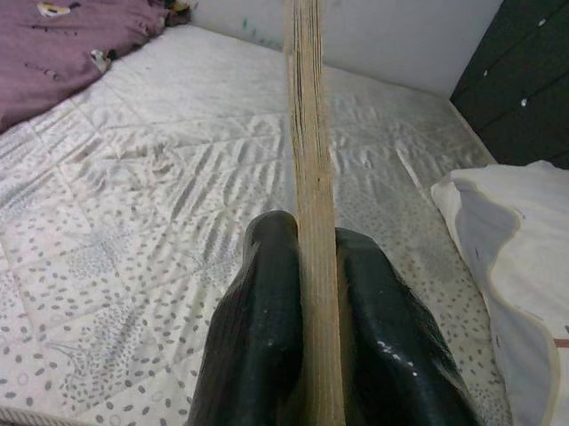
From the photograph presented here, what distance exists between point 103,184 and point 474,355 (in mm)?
625

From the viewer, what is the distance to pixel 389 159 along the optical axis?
36.62 inches

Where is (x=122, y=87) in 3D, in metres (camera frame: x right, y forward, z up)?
(-0.386, 0.857, 0.293)

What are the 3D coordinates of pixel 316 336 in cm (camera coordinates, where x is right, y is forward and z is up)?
(0.6, 6.7, -2.3)

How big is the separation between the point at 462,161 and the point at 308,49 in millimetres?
1062

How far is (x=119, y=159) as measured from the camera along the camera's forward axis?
0.65 m

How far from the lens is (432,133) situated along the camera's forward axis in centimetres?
114.0

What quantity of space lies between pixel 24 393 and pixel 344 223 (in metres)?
0.51

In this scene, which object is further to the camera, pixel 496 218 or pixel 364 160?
pixel 364 160

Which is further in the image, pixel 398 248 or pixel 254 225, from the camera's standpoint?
pixel 398 248

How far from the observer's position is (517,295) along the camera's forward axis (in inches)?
19.71

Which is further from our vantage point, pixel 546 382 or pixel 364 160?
pixel 364 160

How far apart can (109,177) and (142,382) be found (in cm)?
36.0

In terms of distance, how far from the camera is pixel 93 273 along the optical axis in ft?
1.51

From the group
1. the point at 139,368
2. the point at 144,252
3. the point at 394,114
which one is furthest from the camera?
the point at 394,114

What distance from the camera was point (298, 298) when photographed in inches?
2.44

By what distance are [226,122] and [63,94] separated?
1.110 feet

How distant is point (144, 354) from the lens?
399 mm

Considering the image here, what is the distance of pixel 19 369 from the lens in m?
0.36

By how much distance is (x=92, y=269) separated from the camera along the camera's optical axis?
1.527 feet

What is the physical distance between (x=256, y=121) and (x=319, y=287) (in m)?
0.87

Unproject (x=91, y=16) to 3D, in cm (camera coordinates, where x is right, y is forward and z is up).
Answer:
(-56.7, 106.0, 56.9)

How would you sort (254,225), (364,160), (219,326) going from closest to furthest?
1. (219,326)
2. (254,225)
3. (364,160)
